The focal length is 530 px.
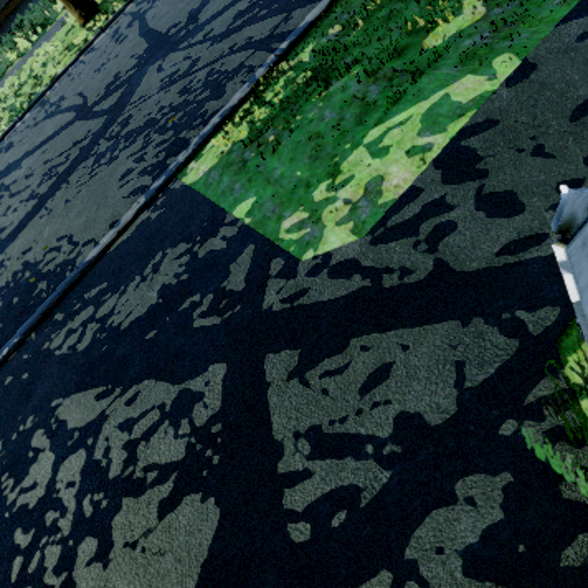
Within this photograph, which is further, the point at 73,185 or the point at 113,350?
the point at 73,185

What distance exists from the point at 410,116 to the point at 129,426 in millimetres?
2581

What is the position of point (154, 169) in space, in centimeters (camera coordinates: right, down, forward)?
(-139, -124, 558)

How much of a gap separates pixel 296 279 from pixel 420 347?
3.26 ft

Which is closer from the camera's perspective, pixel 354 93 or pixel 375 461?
pixel 375 461

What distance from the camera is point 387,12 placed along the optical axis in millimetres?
4440

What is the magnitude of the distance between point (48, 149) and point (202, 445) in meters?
6.92

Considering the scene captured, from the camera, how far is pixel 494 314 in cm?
218

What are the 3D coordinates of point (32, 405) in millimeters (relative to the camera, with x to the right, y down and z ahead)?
(-1999, 875, 4145)

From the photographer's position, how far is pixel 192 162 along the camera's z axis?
202 inches

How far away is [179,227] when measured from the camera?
14.5ft

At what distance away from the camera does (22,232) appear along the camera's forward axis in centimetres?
682

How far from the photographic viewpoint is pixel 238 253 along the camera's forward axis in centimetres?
362

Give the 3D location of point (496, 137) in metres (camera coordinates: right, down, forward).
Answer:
(1.07, -0.81, 2.78)

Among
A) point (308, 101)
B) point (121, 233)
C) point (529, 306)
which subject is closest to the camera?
point (529, 306)

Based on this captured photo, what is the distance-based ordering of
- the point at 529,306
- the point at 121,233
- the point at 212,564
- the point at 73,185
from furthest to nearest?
1. the point at 73,185
2. the point at 121,233
3. the point at 212,564
4. the point at 529,306

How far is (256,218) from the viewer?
148 inches

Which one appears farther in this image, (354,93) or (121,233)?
(121,233)

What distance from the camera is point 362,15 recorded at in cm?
461

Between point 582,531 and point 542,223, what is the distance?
1311 millimetres

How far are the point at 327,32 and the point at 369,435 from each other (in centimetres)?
406

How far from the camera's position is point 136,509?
2.76m

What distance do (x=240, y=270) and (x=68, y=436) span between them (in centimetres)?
160
